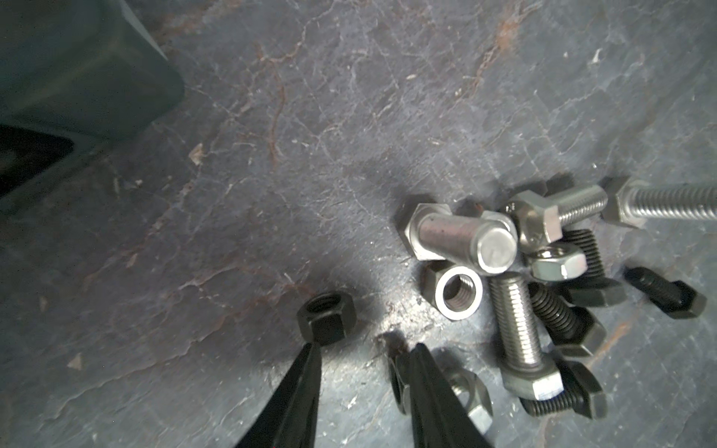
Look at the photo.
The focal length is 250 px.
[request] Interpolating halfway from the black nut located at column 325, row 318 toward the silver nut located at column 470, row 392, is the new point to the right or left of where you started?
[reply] right
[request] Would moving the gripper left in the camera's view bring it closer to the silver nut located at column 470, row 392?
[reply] no
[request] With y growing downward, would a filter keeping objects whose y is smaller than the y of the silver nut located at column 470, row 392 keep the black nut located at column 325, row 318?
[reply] yes
